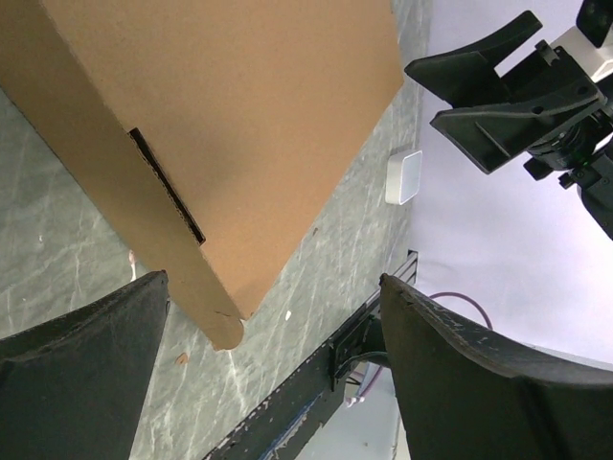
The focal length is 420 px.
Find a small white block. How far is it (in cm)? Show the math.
Location: (404, 163)
Edge pixels: (401, 204), (405, 151)
Apparent span = sqrt((405 - 401)**2 + (204 - 151)**2) = 53 px
Physical span ~ 7.7 cm
Distance from the camera = focal length * physical span / apparent span = 420 * 7.7 / 53 = 61.0 cm
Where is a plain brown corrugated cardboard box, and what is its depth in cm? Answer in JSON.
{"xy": [249, 85], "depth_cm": 19.7}
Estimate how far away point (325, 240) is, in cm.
45.3
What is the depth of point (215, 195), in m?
0.19
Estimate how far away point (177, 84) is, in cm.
16.1
